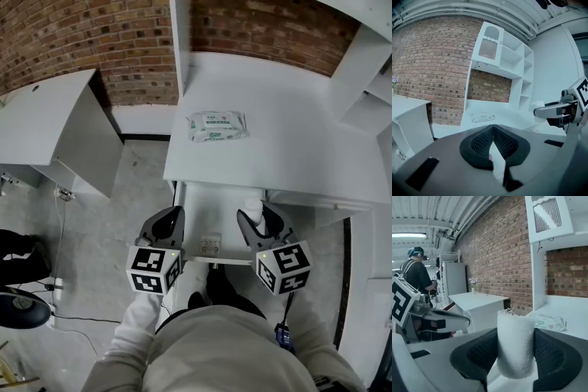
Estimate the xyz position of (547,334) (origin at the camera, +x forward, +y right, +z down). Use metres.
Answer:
(0.075, 0.060, 0.048)

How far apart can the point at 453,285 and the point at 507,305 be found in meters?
1.536

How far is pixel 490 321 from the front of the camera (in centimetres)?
103.4

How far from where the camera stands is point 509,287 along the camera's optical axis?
1.136 metres

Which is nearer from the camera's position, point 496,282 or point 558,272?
point 558,272

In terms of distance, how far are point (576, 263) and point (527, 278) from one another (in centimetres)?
54.1

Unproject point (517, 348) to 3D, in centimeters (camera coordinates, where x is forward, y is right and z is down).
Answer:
(8.8, 2.8, 6.5)

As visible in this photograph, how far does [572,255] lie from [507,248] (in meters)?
0.808

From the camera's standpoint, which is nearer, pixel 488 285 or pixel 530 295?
pixel 530 295

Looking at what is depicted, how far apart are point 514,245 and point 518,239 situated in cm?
9.3

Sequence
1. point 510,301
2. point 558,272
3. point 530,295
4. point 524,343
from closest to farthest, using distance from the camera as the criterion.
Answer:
point 524,343
point 558,272
point 530,295
point 510,301

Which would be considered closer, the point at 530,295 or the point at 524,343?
the point at 524,343

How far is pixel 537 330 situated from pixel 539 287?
604 millimetres

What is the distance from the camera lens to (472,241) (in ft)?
6.108

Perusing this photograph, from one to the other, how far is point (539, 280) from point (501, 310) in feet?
2.207

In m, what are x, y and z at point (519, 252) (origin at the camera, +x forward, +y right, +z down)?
(0.894, 0.330, -0.499)

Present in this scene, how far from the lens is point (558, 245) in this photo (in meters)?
0.433

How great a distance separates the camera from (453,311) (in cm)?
159.9

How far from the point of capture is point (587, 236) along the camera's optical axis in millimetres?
199

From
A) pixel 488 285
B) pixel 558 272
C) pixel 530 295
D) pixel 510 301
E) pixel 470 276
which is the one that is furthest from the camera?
pixel 470 276

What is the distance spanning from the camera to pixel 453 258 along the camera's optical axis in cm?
274.0

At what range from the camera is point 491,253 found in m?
1.349

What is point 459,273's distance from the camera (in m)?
2.205
